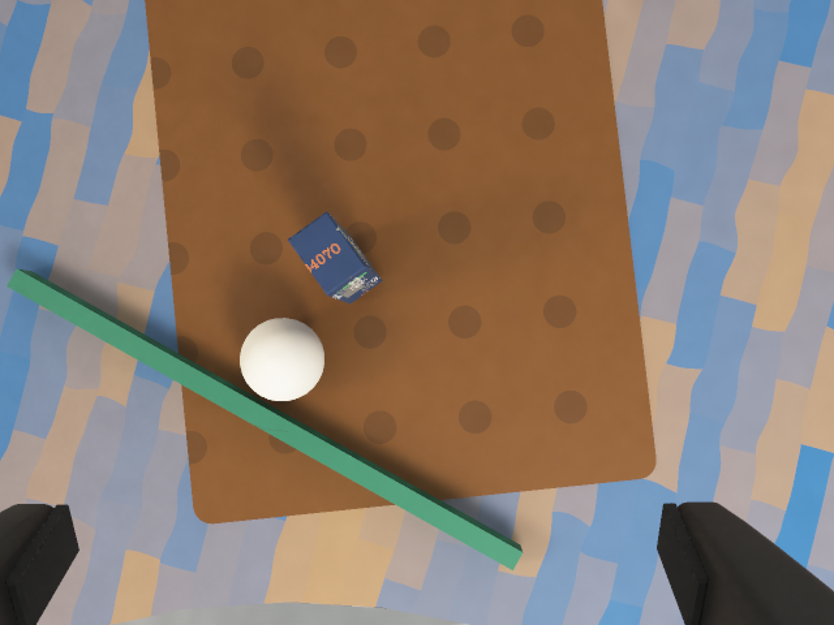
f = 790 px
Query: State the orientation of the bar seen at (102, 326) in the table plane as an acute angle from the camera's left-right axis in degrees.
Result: 29
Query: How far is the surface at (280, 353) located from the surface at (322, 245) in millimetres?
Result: 63
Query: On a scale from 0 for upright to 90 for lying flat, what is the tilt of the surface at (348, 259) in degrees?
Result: 89
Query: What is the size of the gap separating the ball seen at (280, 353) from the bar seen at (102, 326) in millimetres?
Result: 6
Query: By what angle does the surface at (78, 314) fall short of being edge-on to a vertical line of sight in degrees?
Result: 89
